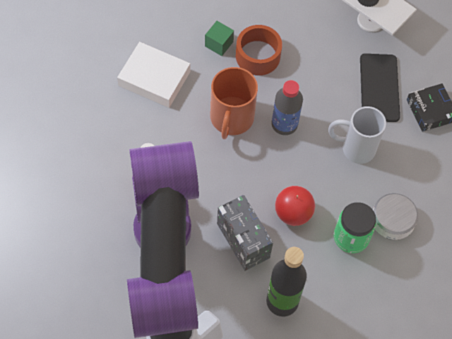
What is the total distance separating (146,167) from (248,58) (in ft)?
2.20

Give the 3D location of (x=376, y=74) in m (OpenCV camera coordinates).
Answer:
(0.308, -0.195, 2.014)

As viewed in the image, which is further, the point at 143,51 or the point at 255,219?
the point at 143,51

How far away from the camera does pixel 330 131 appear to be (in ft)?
6.22

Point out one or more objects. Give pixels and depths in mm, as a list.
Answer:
- mug (233, 93): 1973 mm
- can (395, 216): 1846 mm

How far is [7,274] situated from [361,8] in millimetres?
882

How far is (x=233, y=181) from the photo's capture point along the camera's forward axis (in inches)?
75.04

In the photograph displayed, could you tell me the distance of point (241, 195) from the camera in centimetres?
180.5

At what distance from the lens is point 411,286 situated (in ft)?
5.98

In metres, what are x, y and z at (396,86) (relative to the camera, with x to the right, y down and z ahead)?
(0.348, -0.169, 2.003)

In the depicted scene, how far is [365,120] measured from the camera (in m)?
1.90

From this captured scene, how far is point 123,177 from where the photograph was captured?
1.90 meters

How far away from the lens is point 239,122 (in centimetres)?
190.6

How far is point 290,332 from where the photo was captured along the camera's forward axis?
177.5 cm

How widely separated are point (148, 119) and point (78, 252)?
0.31 m

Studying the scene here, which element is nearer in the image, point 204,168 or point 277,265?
point 277,265

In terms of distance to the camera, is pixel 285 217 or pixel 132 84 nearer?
pixel 285 217

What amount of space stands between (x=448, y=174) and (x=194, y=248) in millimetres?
523
